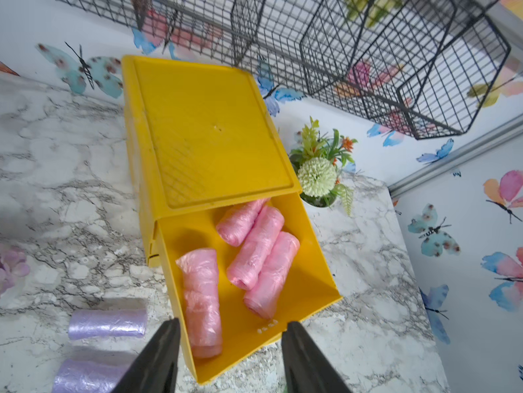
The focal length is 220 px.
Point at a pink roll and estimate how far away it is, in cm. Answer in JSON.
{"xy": [242, 273], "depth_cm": 25.3}
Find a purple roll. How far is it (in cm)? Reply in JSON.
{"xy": [92, 322], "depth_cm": 31.3}
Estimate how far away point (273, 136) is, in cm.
30.2
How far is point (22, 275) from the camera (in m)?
0.27
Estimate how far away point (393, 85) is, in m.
0.44
